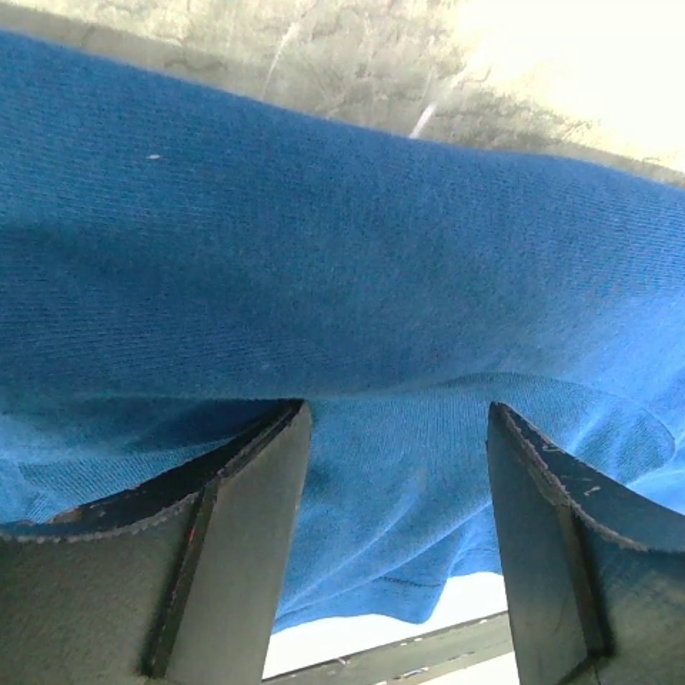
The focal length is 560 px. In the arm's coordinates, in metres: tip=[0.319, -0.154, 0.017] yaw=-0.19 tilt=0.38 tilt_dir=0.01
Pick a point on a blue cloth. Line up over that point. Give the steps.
Blue cloth: pixel (191, 256)
Going straight down, the gripper lands at: (393, 412)
Gap right in the picture ≈ -0.034 m
Gap up in the picture ≈ 0.070 m
Picture right, in the arm's axes = (cos(yaw), sin(yaw)) = (cos(-0.19), sin(-0.19)) = (0.982, -0.189)
Picture up, in the arm's axes = (-sin(yaw), cos(yaw)) = (0.189, 0.982)
Move = gap right × picture right + gap up × picture up = -0.034 × (0.982, -0.189) + 0.070 × (0.189, 0.982) = (-0.020, 0.075) m
Goal = tip + move = (0.319, -0.154) + (-0.020, 0.075) = (0.299, -0.079) m
Distance to move = √((-0.020)² + 0.075²) = 0.078 m
Already lined up (within 0.02 m)? 0.078 ≥ 0.02, so no
